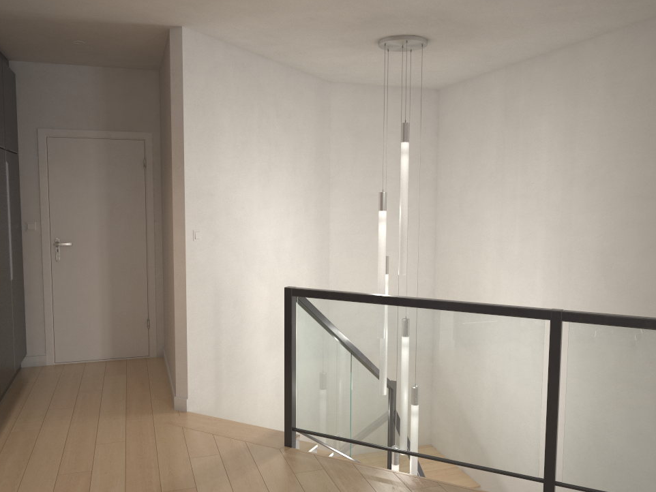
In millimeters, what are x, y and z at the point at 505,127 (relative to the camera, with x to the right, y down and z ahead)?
(1576, -1049, 5375)

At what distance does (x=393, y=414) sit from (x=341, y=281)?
2977mm

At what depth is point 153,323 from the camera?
577 centimetres

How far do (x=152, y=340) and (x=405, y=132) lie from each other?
10.4ft

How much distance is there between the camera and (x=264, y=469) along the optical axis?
11.3 ft

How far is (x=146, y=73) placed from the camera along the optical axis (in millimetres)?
5577

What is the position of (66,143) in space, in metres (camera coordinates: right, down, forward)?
(-2.34, -0.92, 5.41)

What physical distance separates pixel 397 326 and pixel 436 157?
357 centimetres

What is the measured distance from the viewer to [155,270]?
5.73m

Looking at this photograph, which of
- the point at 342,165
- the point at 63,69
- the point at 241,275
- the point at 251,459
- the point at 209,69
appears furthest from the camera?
the point at 342,165

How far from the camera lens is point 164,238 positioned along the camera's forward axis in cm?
534

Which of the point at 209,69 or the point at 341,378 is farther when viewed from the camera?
the point at 209,69

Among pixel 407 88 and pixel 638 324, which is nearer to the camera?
pixel 638 324

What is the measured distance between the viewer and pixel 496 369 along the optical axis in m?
3.16

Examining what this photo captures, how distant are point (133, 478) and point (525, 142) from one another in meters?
3.92

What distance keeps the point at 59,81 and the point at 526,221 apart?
4.24m

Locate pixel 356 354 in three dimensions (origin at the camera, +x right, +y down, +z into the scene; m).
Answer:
(0.17, 0.63, 3.51)

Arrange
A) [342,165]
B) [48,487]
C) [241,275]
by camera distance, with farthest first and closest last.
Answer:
[342,165] > [241,275] > [48,487]

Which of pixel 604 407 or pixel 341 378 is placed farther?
pixel 341 378

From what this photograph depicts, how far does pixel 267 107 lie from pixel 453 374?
2883mm

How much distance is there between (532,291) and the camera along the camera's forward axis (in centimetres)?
505

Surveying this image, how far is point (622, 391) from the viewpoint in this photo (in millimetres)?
2889

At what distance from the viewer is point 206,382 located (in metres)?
4.52
